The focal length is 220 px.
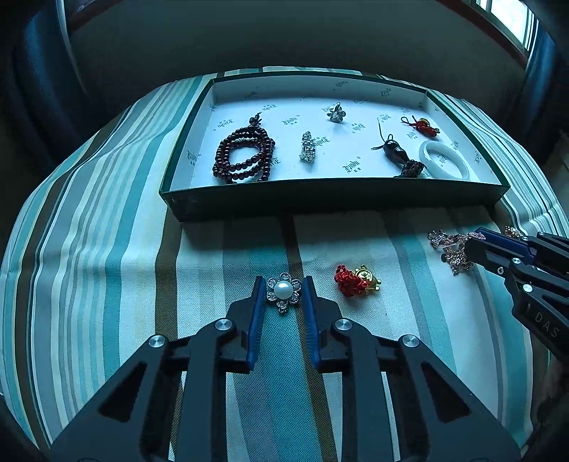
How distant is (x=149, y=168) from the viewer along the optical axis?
0.607 feet

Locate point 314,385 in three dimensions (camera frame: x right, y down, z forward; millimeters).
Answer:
(16, 85, 96)

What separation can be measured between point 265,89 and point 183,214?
211 mm

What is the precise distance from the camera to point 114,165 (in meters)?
0.191

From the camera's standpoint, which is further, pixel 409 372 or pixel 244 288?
pixel 244 288

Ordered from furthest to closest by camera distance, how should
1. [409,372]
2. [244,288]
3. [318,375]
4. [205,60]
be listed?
[205,60] → [244,288] → [318,375] → [409,372]

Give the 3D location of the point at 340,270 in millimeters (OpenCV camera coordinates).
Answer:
(34, 25, 128)

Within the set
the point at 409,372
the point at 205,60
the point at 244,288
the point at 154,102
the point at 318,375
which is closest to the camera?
the point at 409,372

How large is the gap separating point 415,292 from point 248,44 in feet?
2.296

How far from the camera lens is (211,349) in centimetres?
6.3

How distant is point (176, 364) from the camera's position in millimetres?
62

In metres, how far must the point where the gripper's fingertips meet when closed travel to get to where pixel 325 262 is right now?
0.030

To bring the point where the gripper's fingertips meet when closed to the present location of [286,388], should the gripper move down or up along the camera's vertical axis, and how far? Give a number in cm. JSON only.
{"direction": "down", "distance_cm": 5.1}

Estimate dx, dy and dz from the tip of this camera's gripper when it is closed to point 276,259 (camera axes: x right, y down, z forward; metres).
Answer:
(-0.005, -0.016, 0.005)

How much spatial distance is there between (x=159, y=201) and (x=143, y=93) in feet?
2.224

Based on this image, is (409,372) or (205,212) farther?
(205,212)

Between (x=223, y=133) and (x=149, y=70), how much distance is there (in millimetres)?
604

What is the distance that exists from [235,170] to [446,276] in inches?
7.11

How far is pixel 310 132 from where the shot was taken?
20.6 cm

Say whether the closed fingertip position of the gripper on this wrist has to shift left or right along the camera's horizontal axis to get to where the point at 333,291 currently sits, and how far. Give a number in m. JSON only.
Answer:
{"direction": "right", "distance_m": 0.030}

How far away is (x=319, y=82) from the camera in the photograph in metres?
0.243

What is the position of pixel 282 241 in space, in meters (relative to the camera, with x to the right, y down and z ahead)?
(-0.001, 0.007, 0.142)

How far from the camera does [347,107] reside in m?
0.240

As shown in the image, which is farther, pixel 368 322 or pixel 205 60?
pixel 205 60

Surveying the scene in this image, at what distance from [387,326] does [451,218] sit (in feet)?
0.384

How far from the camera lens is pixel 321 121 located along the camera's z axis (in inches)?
8.56

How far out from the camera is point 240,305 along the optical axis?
94 mm
